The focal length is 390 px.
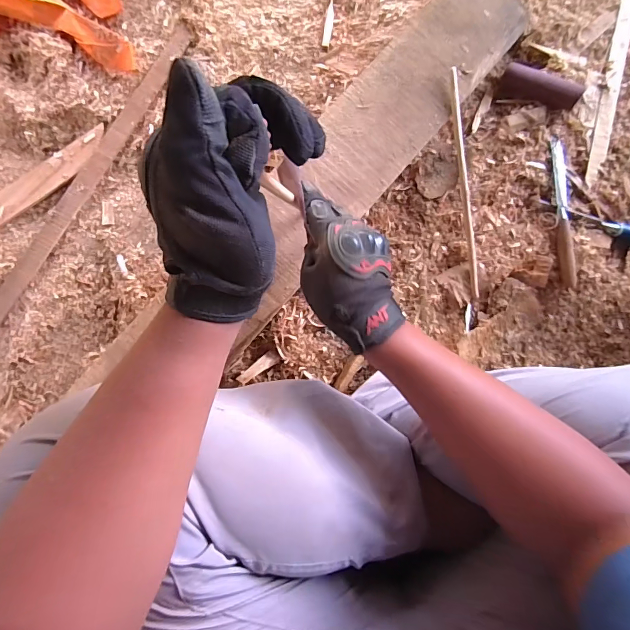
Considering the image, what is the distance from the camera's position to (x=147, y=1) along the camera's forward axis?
53.5 centimetres

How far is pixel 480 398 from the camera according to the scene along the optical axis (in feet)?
1.076

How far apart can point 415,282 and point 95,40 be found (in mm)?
555

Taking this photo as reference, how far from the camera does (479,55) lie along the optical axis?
477 mm

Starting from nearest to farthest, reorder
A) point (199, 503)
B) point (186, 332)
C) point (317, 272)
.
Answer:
point (186, 332)
point (199, 503)
point (317, 272)

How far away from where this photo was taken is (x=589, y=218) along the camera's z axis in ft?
1.710

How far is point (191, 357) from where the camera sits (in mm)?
247

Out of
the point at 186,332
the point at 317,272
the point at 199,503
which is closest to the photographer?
the point at 186,332

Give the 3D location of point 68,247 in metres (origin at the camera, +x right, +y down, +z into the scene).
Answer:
(-0.329, -0.093, 0.530)

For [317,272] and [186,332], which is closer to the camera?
[186,332]

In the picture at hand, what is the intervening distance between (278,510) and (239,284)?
201mm

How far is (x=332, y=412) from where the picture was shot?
0.416 m

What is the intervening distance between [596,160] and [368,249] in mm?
419

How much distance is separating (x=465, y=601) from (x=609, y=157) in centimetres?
58.4

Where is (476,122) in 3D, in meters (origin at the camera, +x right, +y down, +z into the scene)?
(0.230, -0.274, 0.522)

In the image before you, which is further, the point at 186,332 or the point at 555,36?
the point at 555,36

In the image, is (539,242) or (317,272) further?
(539,242)

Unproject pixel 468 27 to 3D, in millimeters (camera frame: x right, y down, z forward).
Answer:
(201, -378, 474)

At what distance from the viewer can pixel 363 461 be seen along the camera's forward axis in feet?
1.304

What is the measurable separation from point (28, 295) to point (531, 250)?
0.682m

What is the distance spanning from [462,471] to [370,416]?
0.114 metres

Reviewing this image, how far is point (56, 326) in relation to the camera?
0.529 meters

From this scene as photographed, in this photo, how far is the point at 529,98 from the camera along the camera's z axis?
508 mm
